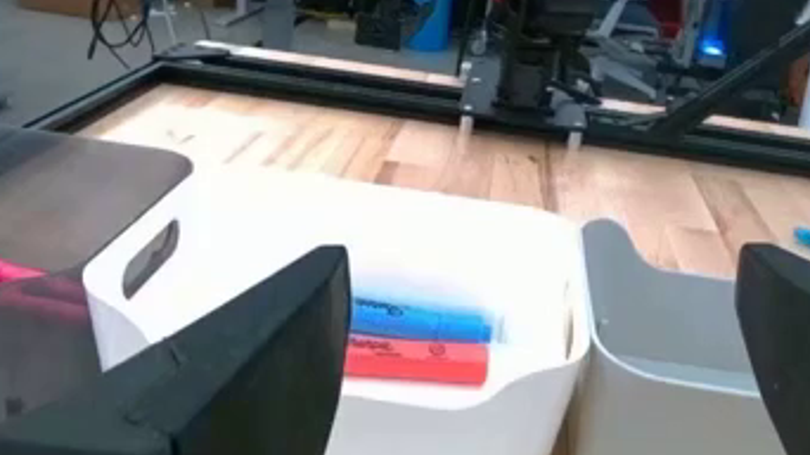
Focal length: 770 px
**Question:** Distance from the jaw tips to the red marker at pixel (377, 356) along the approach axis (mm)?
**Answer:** 226 mm

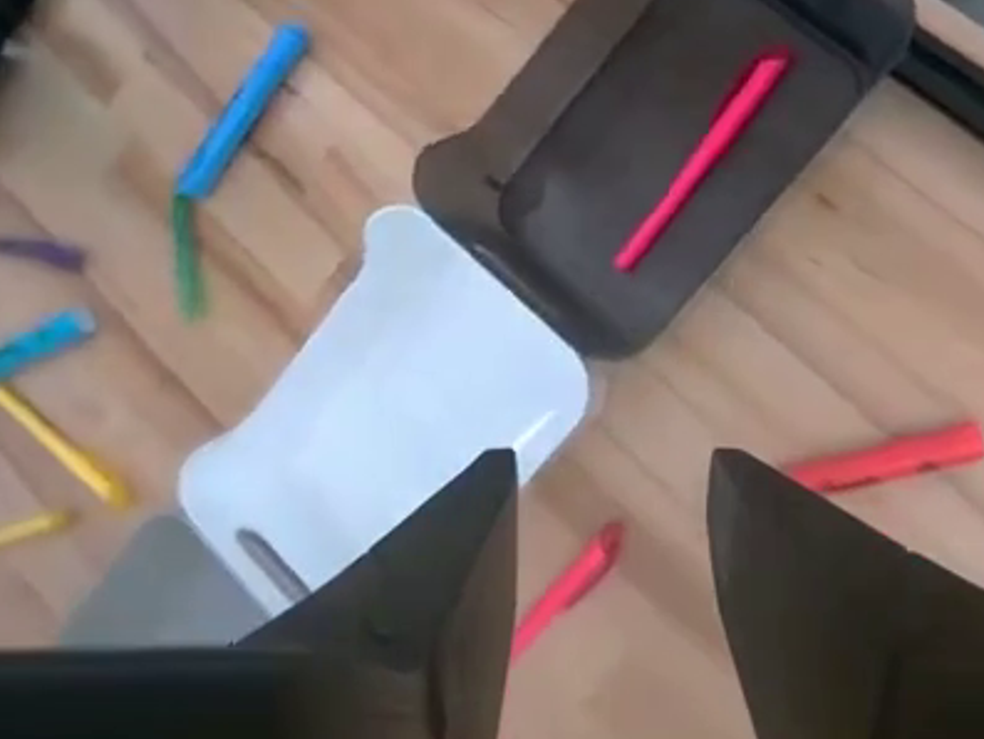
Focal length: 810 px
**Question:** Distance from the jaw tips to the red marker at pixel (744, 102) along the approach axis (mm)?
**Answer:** 319 mm

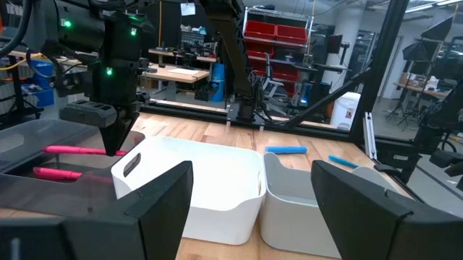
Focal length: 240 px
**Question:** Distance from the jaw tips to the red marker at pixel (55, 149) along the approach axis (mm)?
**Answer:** 236 mm

